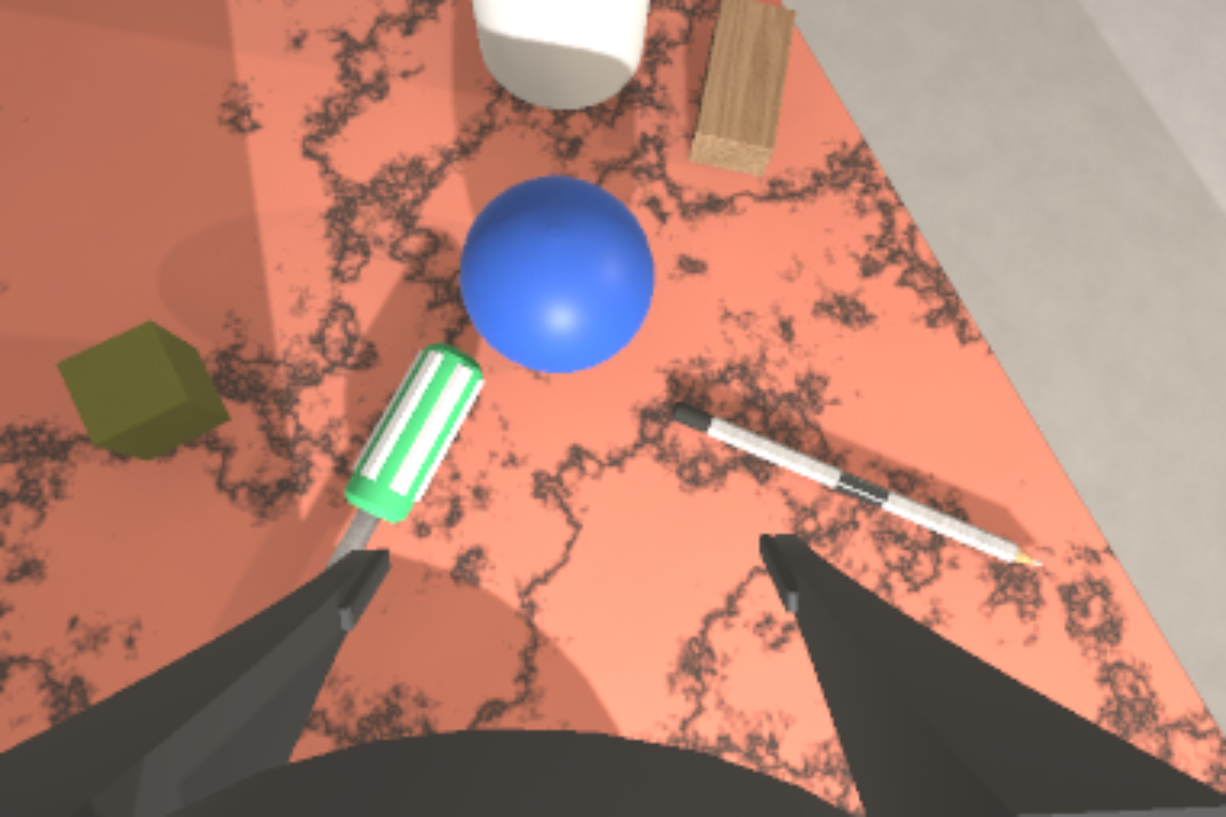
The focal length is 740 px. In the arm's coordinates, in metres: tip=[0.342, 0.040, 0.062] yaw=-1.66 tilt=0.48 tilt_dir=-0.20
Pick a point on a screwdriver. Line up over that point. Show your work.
Screwdriver: at (410, 442)
Spot straight below the gripper: (574, 563)
Error right in the image ≈ -0.054 m
Error up in the image ≈ 0.041 m
Image right, in the arm's axes = (cos(yaw), sin(yaw)) = (cos(-1.66), sin(-1.66)) = (-0.089, -0.996)
Image up, in the arm's axes = (-sin(yaw), cos(yaw)) = (0.996, -0.089)
Move = error right × image right + error up × image up = -0.054 × (-0.089, -0.996) + 0.041 × (0.996, -0.089) = (0.046, 0.050) m
Target = tip + move = (0.342, 0.040) + (0.046, 0.050) = (0.388, 0.090) m
Distance to move = √(0.046² + 0.050²) = 0.068 m
Lined up before the move (within 0.02 m)? 0.068 ≥ 0.02, so no
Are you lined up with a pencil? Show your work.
Pencil: at (851, 484)
Spot straight below the gripper: (574, 563)
Error right in the image ≈ 0.103 m
Error up in the image ≈ 0.025 m
Image right, in the arm's axes = (cos(yaw), sin(yaw)) = (cos(-1.66), sin(-1.66)) = (-0.089, -0.996)
Image up, in the arm's axes = (-sin(yaw), cos(yaw)) = (0.996, -0.089)
Move = error right × image right + error up × image up = 0.103 × (-0.089, -0.996) + 0.025 × (0.996, -0.089) = (0.016, -0.105) m
Target = tip + move = (0.342, 0.040) + (0.016, -0.105) = (0.358, -0.065) m
Distance to move = √(0.016² + (-0.105)²) = 0.106 m
Lined up (within 0.02 m)? 0.106 ≥ 0.02, so no
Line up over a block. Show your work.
Block: at (143, 394)
Spot straight below the gripper: (574, 563)
Error right in the image ≈ -0.137 m
Error up in the image ≈ 0.058 m
Image right, in the arm's axes = (cos(yaw), sin(yaw)) = (cos(-1.66), sin(-1.66)) = (-0.089, -0.996)
Image up, in the arm's axes = (-sin(yaw), cos(yaw)) = (0.996, -0.089)
Move = error right × image right + error up × image up = -0.137 × (-0.089, -0.996) + 0.058 × (0.996, -0.089) = (0.070, 0.131) m
Target = tip + move = (0.342, 0.040) + (0.070, 0.131) = (0.412, 0.171) m
Distance to move = √(0.070² + 0.131²) = 0.149 m
Lined up before the move (within 0.02 m)? 0.149 ≥ 0.02, so no
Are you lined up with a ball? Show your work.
Ball: at (558, 275)
Spot straight below the gripper: (574, 563)
Error right in the image ≈ -0.003 m
Error up in the image ≈ 0.084 m
Image right, in the arm's axes = (cos(yaw), sin(yaw)) = (cos(-1.66), sin(-1.66)) = (-0.089, -0.996)
Image up, in the arm's axes = (-sin(yaw), cos(yaw)) = (0.996, -0.089)
Move = error right × image right + error up × image up = -0.003 × (-0.089, -0.996) + 0.084 × (0.996, -0.089) = (0.084, -0.004) m
Target = tip + move = (0.342, 0.040) + (0.084, -0.004) = (0.426, 0.036) m
Distance to move = √(0.084² + (-0.004)²) = 0.084 m
Lined up (within 0.02 m)? 0.084 ≥ 0.02, so no
